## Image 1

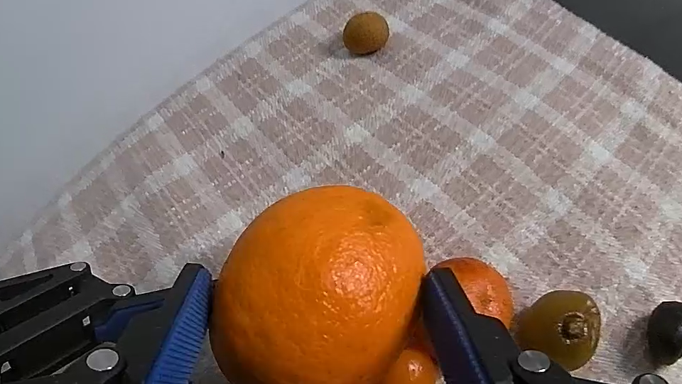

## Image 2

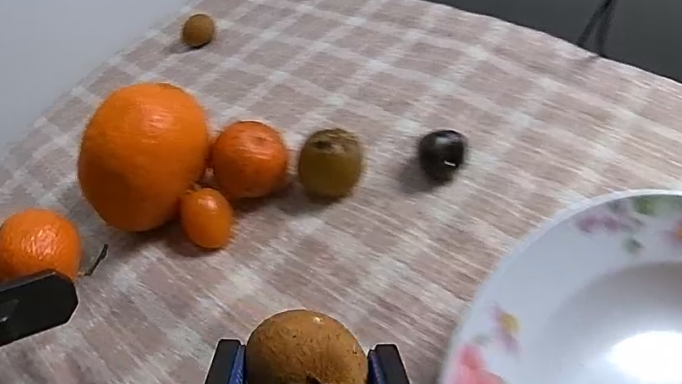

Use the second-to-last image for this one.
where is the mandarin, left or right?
Right.

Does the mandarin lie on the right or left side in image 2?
Left.

